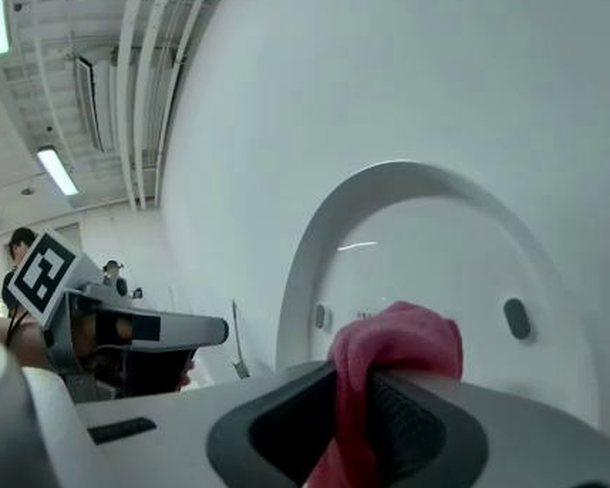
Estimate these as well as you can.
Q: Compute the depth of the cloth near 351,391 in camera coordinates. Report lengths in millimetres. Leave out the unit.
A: 86
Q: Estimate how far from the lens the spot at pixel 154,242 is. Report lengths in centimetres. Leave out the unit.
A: 349.9
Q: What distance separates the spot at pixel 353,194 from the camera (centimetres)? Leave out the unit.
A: 27.7
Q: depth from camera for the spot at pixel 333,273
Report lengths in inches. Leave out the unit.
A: 12.6
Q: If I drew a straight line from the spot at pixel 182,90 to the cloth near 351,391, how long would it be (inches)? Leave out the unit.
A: 88.8
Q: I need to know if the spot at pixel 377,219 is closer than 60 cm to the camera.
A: yes
